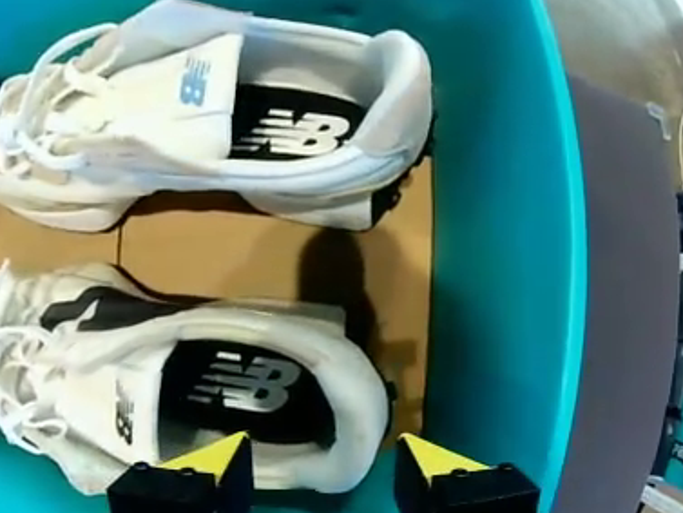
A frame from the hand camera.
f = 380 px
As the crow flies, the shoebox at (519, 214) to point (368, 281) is 0.114 metres.
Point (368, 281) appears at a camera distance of 0.243 metres.
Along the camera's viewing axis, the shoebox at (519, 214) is 0.151 metres out.
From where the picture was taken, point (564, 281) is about 0.121 metres away.
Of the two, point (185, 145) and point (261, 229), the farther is point (261, 229).
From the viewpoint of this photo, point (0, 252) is 0.205 metres away.
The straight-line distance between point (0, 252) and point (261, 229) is 0.211 metres.
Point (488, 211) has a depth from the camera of 0.180 metres.
